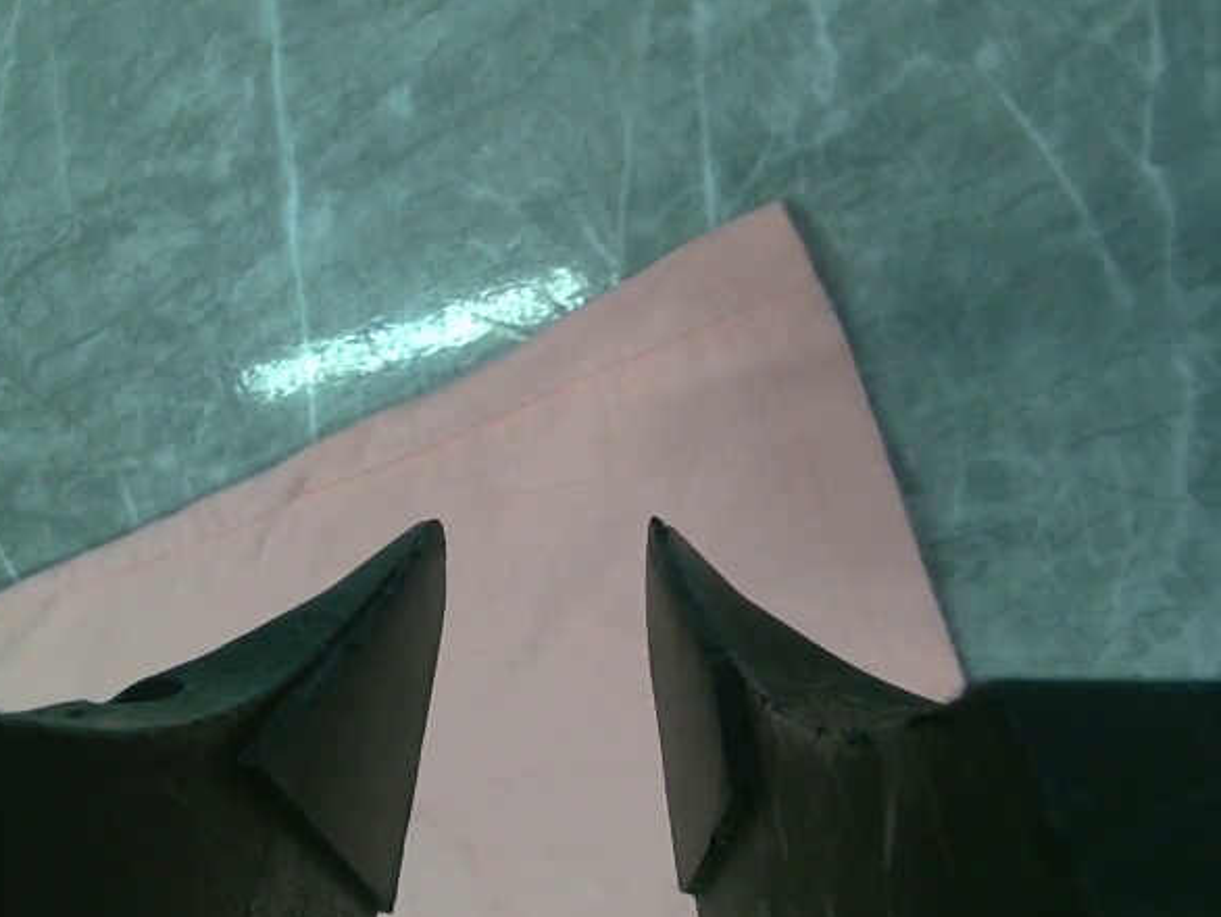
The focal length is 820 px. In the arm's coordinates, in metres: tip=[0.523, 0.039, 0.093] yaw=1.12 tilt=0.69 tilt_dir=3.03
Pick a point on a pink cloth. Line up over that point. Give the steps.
Pink cloth: pixel (694, 401)
Going straight down, the gripper lands at: (630, 445)
Error right in the image ≈ 0.017 m
Error up in the image ≈ 0.013 m
Image right, in the arm's axes = (cos(yaw), sin(yaw)) = (cos(1.12), sin(1.12)) = (0.436, 0.900)
Image up, in the arm's axes = (-sin(yaw), cos(yaw)) = (-0.900, 0.436)
Move = error right · image right + error up · image up = 0.017 · (0.436, 0.900) + 0.013 · (-0.900, 0.436) = (-0.004, 0.021) m
Target = tip + move = (0.523, 0.039) + (-0.004, 0.021) = (0.519, 0.060) m
Length of the move = √((-0.004)² + 0.021²) = 0.021 m
Already lined up (within 0.02 m)? 0.021 ≥ 0.02, so no
